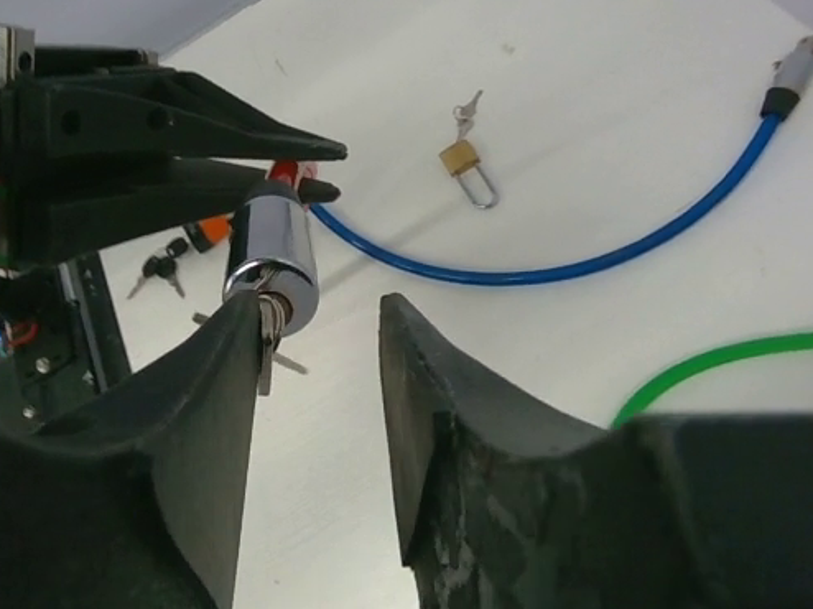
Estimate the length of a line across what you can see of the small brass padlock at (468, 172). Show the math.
True size ≈ 6.9 cm
Opposite edges: (452, 146), (489, 206)
Size in the image = sqrt((489 - 452)^2 + (206 - 146)^2) = 70 px
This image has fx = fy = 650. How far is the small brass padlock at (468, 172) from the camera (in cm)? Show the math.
Depth = focal length * true size / size in the image = 650 * 6.9 / 70 = 64.1 cm
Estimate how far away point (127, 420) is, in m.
0.075
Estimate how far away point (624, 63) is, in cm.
60.5
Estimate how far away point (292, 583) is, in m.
0.507
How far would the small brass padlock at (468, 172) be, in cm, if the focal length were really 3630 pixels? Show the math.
Depth = focal length * true size / size in the image = 3630 * 6.9 / 70 = 357.8 cm
